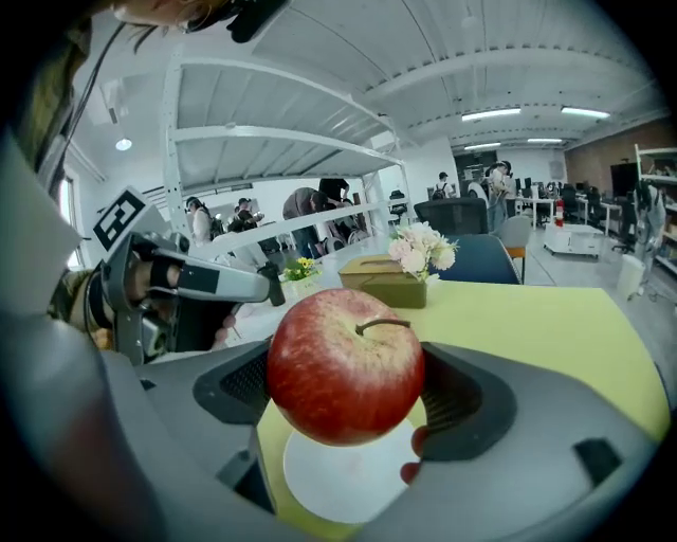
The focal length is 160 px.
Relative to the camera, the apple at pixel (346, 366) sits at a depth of 0.059 meters.
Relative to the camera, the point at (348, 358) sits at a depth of 0.061 meters.
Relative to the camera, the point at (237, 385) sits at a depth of 0.053 meters.
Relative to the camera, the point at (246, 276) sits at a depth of 0.131 meters.
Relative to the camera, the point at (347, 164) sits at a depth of 1.337 meters.
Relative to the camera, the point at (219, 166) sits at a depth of 0.676 meters.
